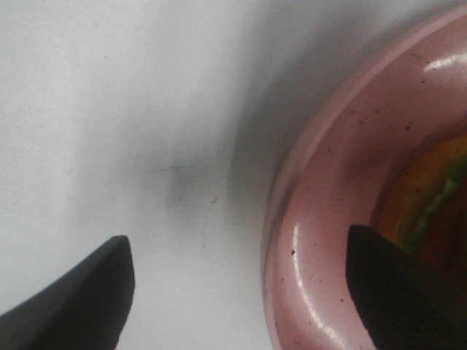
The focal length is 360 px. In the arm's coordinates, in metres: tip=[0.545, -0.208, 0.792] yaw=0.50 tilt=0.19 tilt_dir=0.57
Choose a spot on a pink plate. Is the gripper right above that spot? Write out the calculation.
Pink plate: at (404, 102)
Spot straight below the gripper: (218, 211)
Gap right in the picture ≈ 0.071 m
Gap up in the picture ≈ 0.045 m
Picture right, in the arm's axes = (cos(yaw), sin(yaw)) = (cos(0.50), sin(0.50)) = (0.878, 0.479)
Picture up, in the arm's axes = (-sin(yaw), cos(yaw)) = (-0.479, 0.878)
Move = gap right × picture right + gap up × picture up = 0.071 × (0.878, 0.479) + 0.045 × (-0.479, 0.878) = (0.041, 0.074) m
Target = tip + move = (0.545, -0.208) + (0.041, 0.074) = (0.586, -0.134) m
Length of the move = √(0.041² + 0.074²) = 0.085 m
Lined up (within 0.02 m)? 0.085 ≥ 0.02, so no
